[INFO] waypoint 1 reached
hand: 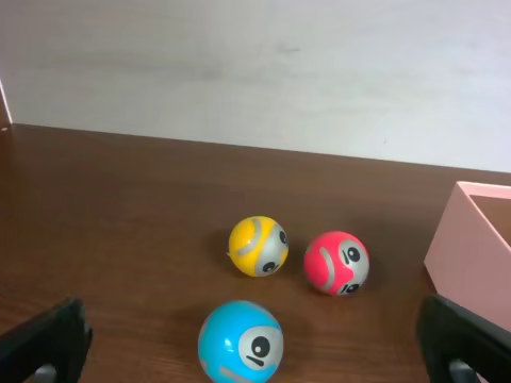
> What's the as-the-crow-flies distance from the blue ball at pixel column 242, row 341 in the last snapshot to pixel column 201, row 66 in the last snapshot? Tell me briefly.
Best guess: 49.8 cm.
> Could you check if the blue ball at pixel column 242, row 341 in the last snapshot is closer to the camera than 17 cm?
no
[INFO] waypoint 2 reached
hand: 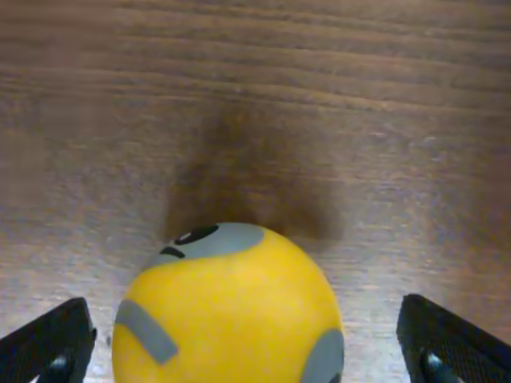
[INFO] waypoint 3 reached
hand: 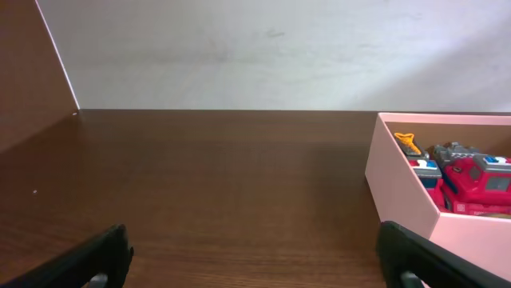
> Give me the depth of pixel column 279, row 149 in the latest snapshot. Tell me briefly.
Looks like 47.6 cm.
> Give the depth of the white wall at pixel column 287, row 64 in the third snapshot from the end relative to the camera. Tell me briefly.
57.7 cm or so.
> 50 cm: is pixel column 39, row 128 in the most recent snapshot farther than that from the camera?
yes
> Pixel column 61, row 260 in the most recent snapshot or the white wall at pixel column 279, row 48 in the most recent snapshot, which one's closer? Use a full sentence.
Pixel column 61, row 260 in the most recent snapshot is in front.
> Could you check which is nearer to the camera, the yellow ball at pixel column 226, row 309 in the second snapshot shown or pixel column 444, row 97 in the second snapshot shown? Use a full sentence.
The yellow ball at pixel column 226, row 309 in the second snapshot shown is nearer the lens.
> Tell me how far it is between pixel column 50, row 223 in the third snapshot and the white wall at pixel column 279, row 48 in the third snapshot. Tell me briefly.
I'd say 50.4 cm.
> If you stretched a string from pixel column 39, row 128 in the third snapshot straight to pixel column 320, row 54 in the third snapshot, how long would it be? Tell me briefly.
Best guess: 65.9 cm.
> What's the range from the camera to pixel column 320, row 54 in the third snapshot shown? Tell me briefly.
The depth is 56.3 cm.
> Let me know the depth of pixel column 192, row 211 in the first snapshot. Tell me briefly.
Roughly 44.9 cm.
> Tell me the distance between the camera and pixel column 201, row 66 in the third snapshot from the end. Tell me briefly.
It's about 59.8 cm away.
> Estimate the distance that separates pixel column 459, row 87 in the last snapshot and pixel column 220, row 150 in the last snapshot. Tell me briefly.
Around 53.5 cm, point to point.
